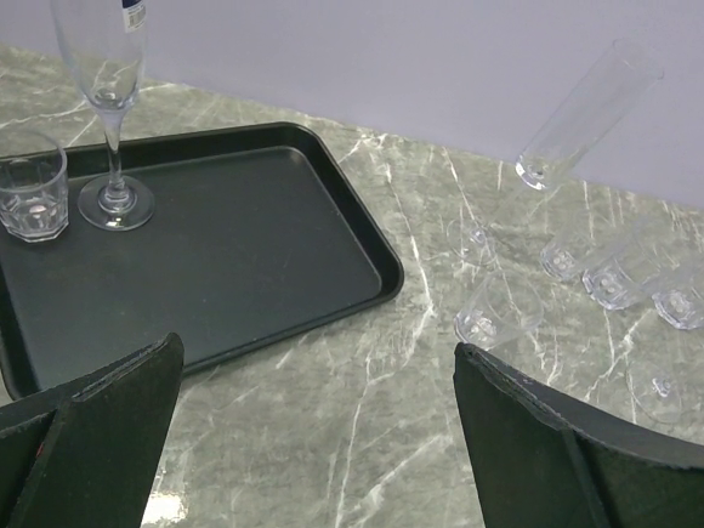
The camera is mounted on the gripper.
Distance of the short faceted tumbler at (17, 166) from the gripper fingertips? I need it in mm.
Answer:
371mm.
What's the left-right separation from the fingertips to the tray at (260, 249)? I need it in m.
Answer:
0.071m to the left.
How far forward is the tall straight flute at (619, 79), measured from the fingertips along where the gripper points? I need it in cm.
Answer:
28.8cm.
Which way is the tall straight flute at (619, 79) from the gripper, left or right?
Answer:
Right.
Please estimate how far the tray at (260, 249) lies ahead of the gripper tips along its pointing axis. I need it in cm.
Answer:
24.5cm.
